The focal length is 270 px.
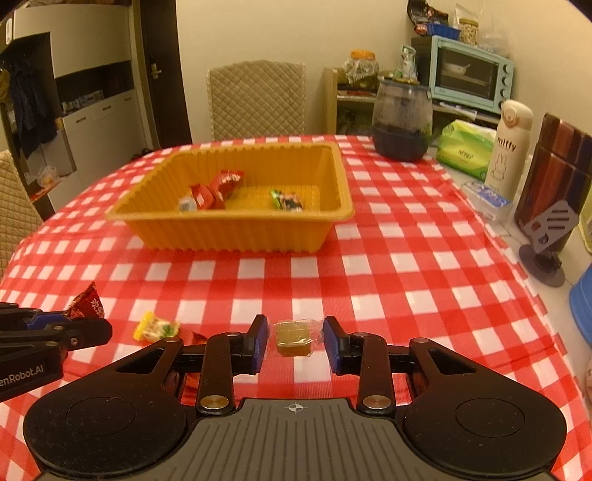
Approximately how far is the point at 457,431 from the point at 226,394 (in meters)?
0.054

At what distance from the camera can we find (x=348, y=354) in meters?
0.089

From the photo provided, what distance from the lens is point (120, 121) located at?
85.04 inches

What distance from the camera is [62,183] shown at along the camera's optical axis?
154.7 centimetres

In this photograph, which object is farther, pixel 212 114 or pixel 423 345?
pixel 212 114

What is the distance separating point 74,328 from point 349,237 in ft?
0.934

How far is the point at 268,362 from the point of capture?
0.205 m

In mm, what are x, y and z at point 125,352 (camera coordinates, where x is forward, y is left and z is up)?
(206, 154, -88)

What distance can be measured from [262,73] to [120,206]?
101.0cm

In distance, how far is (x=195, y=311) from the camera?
0.245m

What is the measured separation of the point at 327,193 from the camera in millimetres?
350

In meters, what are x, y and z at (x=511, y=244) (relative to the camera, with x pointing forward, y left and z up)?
(0.308, -0.311, 0.016)

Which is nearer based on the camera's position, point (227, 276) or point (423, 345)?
point (423, 345)

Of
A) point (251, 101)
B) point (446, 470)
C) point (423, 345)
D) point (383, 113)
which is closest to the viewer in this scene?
point (446, 470)

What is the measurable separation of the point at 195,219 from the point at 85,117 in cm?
248.7

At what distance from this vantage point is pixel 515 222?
350 millimetres

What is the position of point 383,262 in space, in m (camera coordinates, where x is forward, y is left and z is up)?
(0.286, -0.095, -0.007)

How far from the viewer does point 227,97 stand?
1028 millimetres

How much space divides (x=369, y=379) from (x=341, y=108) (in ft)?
4.601

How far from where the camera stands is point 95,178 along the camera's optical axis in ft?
6.393

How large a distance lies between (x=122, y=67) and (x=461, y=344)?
342.4 cm

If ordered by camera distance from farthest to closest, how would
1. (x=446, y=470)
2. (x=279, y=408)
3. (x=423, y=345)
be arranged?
(x=423, y=345), (x=279, y=408), (x=446, y=470)
